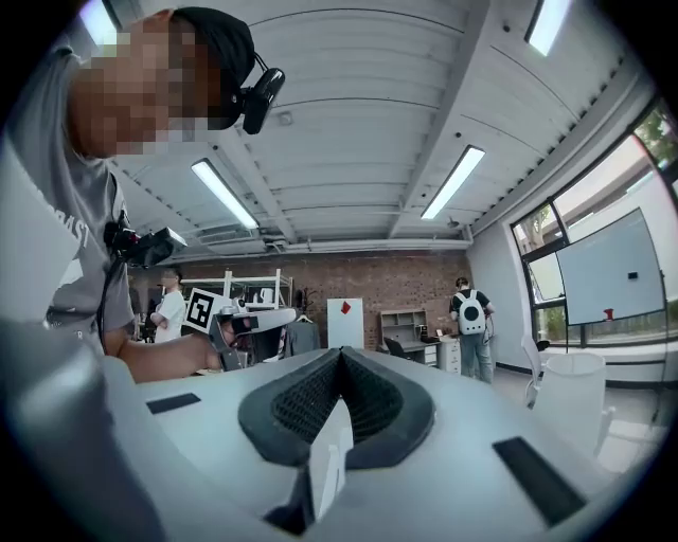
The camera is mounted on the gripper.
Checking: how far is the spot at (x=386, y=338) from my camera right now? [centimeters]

195 cm

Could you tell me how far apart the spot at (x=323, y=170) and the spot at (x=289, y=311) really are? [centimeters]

197 cm

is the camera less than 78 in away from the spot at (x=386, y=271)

no

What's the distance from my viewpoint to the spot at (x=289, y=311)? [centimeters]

23 cm

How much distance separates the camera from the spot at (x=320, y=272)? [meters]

3.15 m

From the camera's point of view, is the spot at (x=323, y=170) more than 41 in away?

yes

